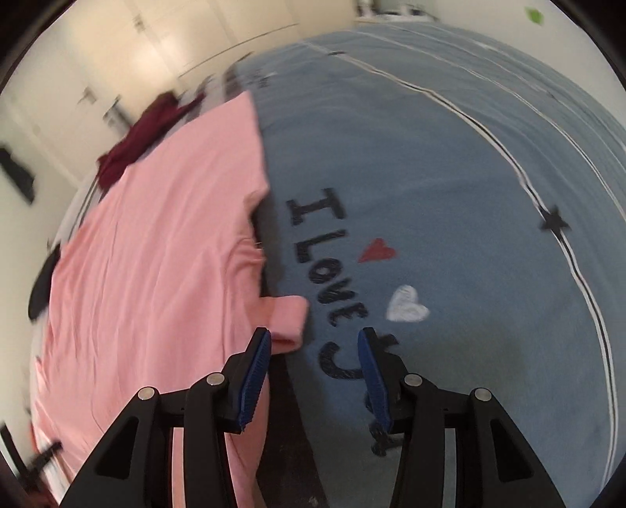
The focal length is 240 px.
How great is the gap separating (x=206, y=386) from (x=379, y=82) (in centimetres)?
40.2

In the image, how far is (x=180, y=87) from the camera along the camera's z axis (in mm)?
940

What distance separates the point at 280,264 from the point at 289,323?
4.7 cm

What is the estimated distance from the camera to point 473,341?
11.4 cm

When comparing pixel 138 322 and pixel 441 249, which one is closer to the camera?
pixel 441 249

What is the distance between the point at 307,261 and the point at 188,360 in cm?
10.6

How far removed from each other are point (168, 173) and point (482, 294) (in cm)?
38.5

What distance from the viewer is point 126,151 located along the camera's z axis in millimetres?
386

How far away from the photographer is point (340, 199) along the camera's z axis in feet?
0.589

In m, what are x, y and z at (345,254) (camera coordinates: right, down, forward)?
(0.020, -0.011, 0.158)

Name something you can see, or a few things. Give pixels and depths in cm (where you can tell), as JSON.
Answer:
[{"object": "maroon garment", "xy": [137, 137], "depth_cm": 41.4}, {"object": "cupboards", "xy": [157, 43]}, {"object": "pink garment", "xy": [157, 254], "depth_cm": 20.7}]

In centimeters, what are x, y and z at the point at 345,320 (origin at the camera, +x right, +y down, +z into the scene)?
(1.8, 2.8, 13.8)

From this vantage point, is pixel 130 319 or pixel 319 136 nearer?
pixel 130 319

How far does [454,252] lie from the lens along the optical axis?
139mm

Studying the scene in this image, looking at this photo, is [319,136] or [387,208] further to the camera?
[319,136]

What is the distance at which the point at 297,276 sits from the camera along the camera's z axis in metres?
0.160

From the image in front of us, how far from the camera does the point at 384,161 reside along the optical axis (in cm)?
18.8

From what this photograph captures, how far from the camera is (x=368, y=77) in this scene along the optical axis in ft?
0.937
